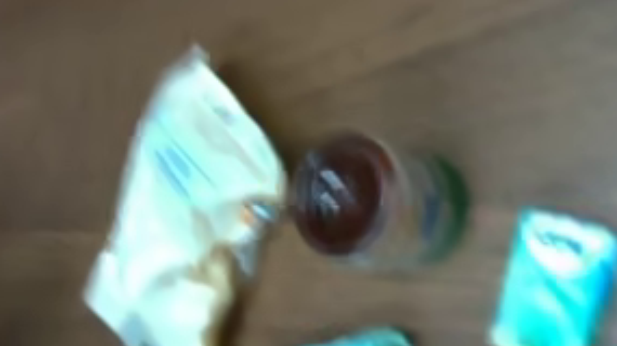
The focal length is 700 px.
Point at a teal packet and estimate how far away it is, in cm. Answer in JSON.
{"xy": [570, 251], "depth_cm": 34.7}
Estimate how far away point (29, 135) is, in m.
0.597
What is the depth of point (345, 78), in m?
0.443
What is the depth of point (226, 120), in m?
0.430
